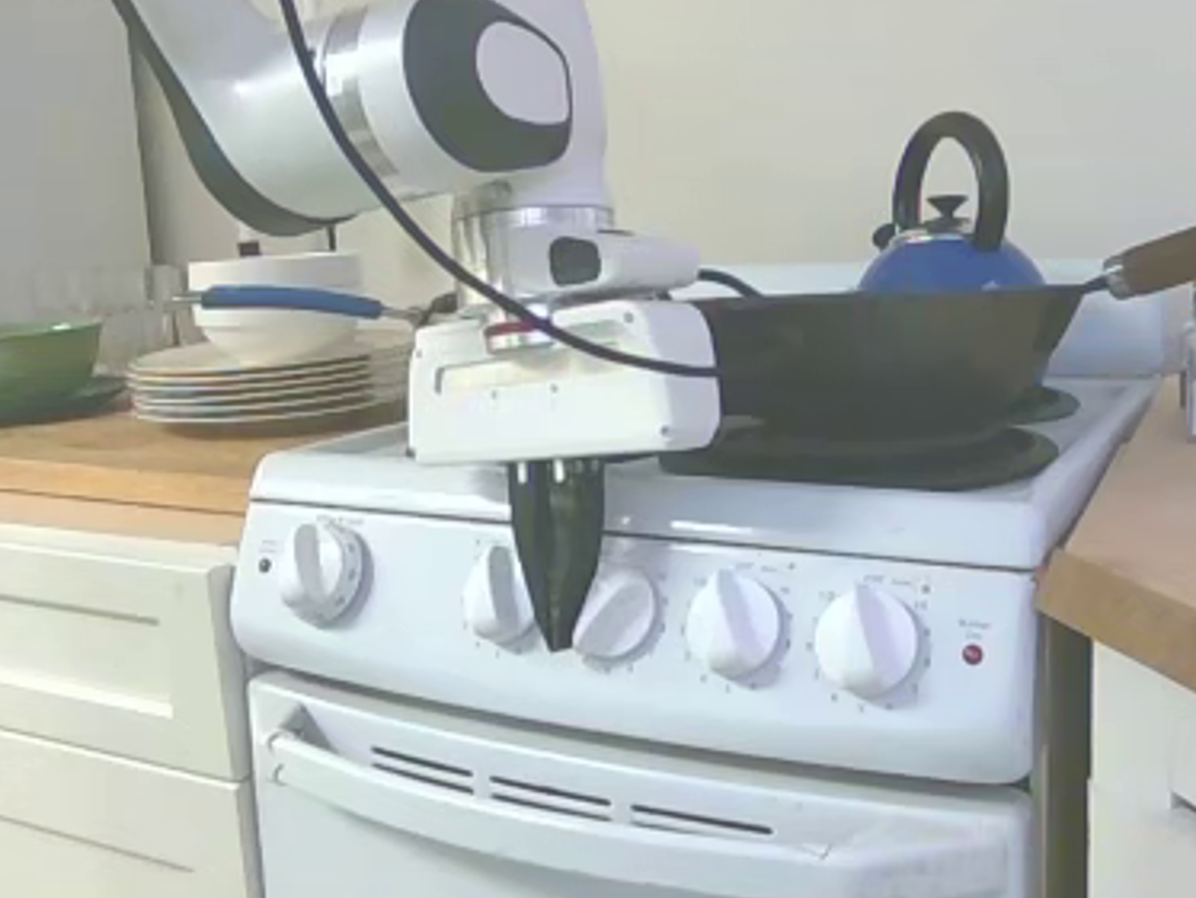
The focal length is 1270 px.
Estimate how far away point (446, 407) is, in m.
0.691
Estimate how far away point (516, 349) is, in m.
0.656
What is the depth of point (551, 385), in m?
0.636
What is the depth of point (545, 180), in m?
0.625
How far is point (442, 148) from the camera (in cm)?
55.2
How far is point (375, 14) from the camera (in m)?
0.556
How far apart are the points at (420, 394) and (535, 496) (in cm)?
10.0
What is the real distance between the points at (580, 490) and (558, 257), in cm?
12.0
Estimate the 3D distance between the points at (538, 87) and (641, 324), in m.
0.119
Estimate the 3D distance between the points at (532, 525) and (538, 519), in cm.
0.6
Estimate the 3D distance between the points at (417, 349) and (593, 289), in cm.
15.1
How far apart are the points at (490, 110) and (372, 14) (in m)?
0.068
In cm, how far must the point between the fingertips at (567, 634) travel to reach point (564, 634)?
1.4
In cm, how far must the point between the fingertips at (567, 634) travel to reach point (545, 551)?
4.5
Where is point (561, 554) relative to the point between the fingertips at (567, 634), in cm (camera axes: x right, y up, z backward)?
-0.2, 4.3, 1.3
